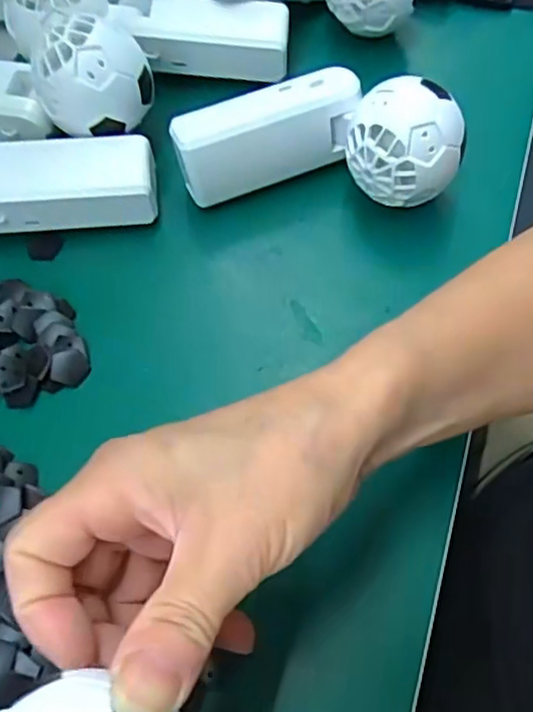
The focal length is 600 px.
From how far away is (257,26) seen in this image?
1.307 feet

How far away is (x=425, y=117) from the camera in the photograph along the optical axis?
0.311m

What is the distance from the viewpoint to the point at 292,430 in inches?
7.08

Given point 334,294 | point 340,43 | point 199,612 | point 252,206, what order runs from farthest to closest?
point 340,43, point 252,206, point 334,294, point 199,612

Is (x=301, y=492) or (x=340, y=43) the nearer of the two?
(x=301, y=492)

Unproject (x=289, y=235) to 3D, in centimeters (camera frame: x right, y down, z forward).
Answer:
(1.5, -6.8, 35.8)

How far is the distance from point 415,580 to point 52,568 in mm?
168

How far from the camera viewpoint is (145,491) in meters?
0.176

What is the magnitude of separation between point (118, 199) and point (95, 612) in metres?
0.225

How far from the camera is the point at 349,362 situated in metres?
0.202

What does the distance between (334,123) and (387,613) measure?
264 millimetres

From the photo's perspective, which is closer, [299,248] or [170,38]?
[299,248]

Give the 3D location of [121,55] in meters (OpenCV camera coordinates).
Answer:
(-0.076, -0.159, 0.350)

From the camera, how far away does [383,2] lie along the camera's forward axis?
15.68 inches

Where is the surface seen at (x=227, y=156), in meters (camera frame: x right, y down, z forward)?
(-0.019, -0.107, 0.346)

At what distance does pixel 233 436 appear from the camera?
18.1 centimetres

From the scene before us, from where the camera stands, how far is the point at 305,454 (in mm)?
176

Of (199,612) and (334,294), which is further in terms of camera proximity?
(334,294)

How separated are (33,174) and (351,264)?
0.583ft

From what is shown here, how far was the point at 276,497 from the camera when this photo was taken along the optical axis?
170mm

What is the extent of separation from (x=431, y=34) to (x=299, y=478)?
0.388m

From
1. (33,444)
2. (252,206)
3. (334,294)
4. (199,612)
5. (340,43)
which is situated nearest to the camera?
(199,612)

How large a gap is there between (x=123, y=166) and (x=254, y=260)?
8.6cm
